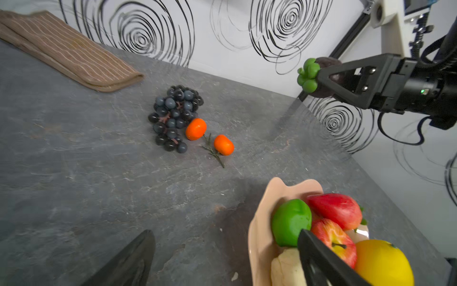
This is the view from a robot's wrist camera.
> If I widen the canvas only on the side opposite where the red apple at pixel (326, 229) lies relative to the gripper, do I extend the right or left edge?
left
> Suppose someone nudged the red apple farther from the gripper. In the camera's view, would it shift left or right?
right
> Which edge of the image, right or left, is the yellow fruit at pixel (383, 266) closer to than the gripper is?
right
